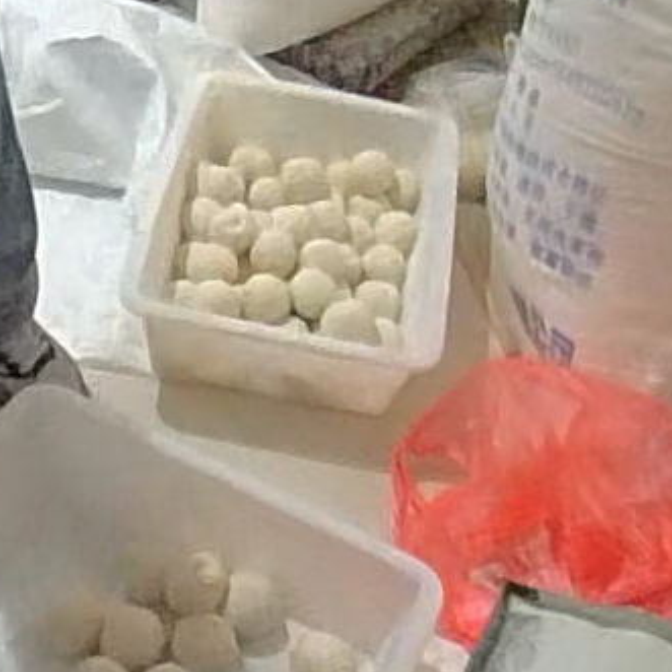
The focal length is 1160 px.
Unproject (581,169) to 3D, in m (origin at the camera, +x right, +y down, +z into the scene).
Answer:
(0.234, -0.160, 1.129)

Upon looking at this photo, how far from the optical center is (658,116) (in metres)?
1.068

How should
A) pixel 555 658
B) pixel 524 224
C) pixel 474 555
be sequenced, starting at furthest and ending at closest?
pixel 524 224 → pixel 474 555 → pixel 555 658

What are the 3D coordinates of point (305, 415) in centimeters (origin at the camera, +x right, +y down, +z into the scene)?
(-3.2, 8.1, 118.7)

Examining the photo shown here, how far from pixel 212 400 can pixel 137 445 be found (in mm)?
126

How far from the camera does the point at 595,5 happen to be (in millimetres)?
1054

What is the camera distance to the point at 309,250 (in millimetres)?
1259

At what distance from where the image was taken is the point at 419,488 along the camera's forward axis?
3.779ft

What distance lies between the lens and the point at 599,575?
41.45 inches

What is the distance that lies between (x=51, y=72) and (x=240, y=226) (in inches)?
11.77

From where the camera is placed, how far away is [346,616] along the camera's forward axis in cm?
101.1

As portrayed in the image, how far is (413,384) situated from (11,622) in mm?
469

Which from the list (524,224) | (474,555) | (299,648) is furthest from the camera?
(524,224)

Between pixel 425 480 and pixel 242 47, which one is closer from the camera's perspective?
pixel 425 480

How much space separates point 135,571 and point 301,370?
0.277 m

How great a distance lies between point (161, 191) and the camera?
4.047 feet

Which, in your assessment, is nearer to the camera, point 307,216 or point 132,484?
point 132,484

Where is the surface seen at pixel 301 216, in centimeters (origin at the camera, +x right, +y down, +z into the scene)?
(-3.9, -13.3, 128.8)

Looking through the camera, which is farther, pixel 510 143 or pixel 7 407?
pixel 510 143

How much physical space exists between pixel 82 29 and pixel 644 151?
0.649 m

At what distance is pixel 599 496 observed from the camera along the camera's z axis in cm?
106.9

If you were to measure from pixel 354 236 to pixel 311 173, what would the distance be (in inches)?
4.07

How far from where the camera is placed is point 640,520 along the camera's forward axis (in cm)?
104.1
